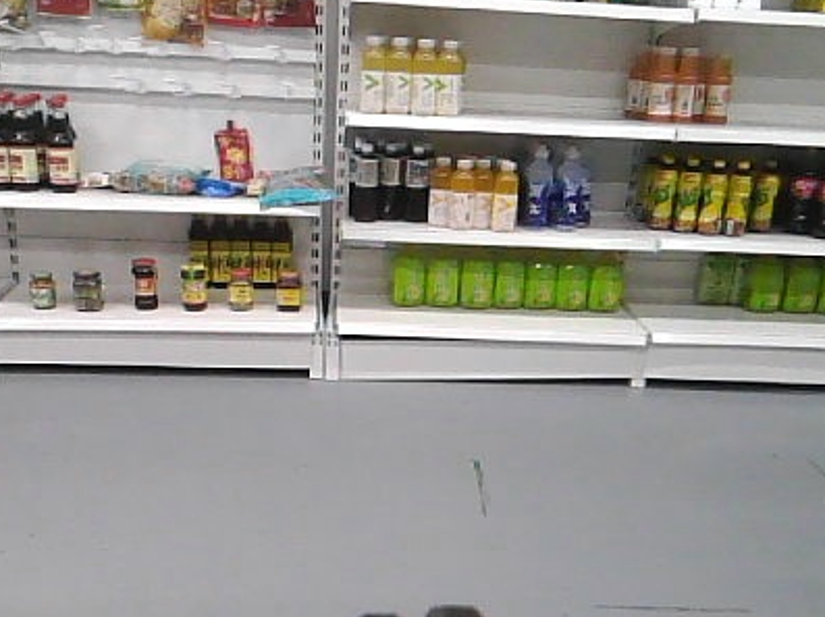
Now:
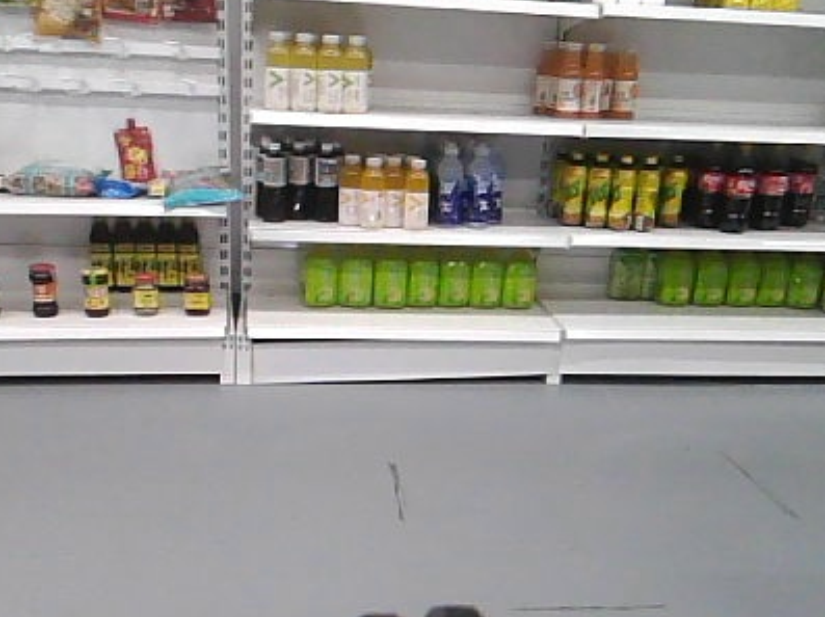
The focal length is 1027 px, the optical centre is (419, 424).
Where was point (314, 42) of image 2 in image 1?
[410, 46]
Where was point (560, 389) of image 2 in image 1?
[644, 392]
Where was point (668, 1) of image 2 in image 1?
[764, 5]
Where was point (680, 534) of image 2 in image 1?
[764, 540]
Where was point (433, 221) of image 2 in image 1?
[521, 223]
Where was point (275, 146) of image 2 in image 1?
[368, 147]
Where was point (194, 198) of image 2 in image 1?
[289, 197]
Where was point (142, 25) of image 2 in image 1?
[244, 30]
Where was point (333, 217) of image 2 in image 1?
[423, 217]
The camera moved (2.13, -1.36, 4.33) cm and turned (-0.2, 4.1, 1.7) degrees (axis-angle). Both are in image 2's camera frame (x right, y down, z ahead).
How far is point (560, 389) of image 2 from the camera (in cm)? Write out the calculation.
Same point in image 1: (644, 392)
Lens distortion: small
With the camera's turn undone = (644, 392) rotated by (0.2, -4.1, -1.7) degrees = (567, 383)
Parallax in x = 567 - 560 = 7 px, too small to triangulate
Depth by eye ≈ 289.7 cm
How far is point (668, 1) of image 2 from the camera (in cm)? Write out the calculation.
Same point in image 1: (764, 5)
Lens distortion: small
With the camera's turn undone = (764, 5) rotated by (0.2, -4.1, -1.7) degrees = (672, 1)
Parallax in x = 672 - 668 = 4 px, too small to triangulate
Depth by eye ≈ 293.4 cm
